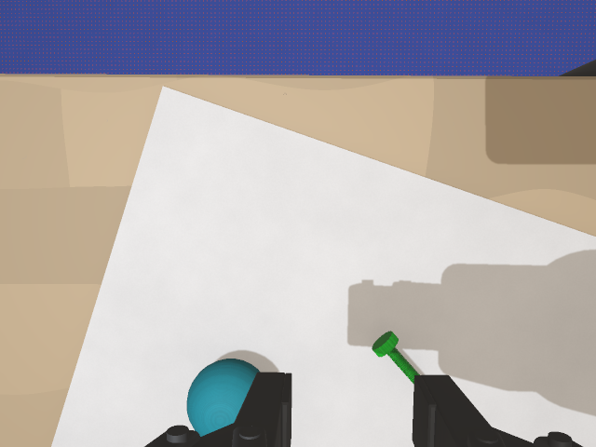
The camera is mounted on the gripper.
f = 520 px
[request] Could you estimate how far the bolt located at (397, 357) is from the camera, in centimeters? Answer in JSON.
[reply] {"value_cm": 27.1}
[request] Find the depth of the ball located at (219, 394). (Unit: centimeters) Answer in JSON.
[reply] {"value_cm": 24.8}
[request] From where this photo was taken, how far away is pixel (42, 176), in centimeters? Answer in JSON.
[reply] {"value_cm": 28.7}
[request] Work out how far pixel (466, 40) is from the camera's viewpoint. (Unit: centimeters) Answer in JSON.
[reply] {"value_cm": 108.5}
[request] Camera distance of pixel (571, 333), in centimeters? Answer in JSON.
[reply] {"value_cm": 27.3}
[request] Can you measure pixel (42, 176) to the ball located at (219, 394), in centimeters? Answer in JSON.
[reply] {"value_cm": 15.4}
